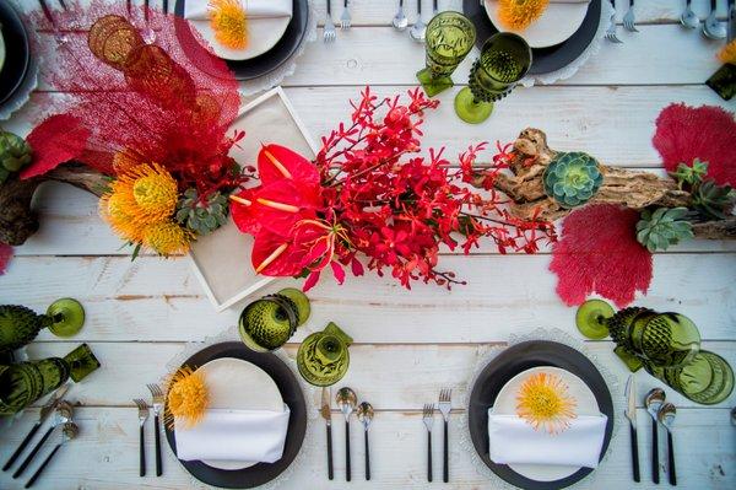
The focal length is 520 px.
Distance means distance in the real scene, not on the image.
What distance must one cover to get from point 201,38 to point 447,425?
41.0 inches

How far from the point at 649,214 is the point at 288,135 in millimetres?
825

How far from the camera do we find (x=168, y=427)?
121cm

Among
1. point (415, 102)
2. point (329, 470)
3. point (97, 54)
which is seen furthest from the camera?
point (329, 470)

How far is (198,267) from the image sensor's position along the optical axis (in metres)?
1.13

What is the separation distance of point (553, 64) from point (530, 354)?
0.67 meters

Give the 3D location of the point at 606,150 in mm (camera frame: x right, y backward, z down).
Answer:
(570, -1249, -226)

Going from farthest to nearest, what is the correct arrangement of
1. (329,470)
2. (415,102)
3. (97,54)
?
(329,470), (97,54), (415,102)

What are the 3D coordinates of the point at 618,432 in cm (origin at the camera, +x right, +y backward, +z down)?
(59, -123, 44)

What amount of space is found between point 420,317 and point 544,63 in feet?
2.15

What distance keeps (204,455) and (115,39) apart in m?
0.90

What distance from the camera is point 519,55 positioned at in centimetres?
109

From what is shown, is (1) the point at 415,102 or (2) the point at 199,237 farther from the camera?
(2) the point at 199,237

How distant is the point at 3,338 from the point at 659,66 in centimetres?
161

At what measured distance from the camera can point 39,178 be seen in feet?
3.92

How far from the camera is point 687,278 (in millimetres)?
1234

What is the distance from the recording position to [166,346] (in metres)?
1.27

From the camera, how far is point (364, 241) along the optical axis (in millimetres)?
817

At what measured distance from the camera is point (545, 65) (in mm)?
1202

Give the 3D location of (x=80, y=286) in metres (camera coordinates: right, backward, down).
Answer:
(-0.70, -1.27, 0.10)

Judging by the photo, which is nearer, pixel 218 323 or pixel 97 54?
pixel 97 54

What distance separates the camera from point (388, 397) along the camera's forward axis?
1.25 meters
